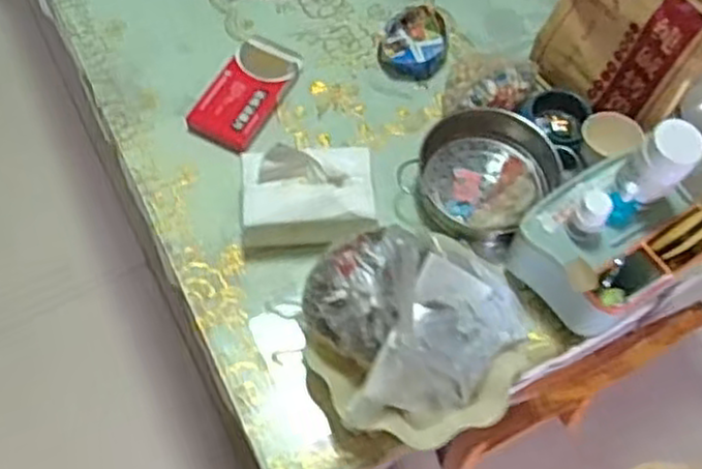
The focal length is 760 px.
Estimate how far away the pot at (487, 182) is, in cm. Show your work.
Edge pixels: (415, 177), (562, 176)
True size ≈ 17.9 cm
Apparent size = √((562 − 415)² + (177 − 176)²) = 147 px
Depth = focal length × true size ÷ apparent size = 760 × 17.9 ÷ 147 = 92.5 cm
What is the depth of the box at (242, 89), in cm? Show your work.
Edge pixels: (278, 47), (210, 142)
True size ≈ 15.4 cm
Apparent size = √((278 − 210)² + (142 − 47)²) = 117 px
Depth = focal length × true size ÷ apparent size = 760 × 15.4 ÷ 117 = 100.0 cm
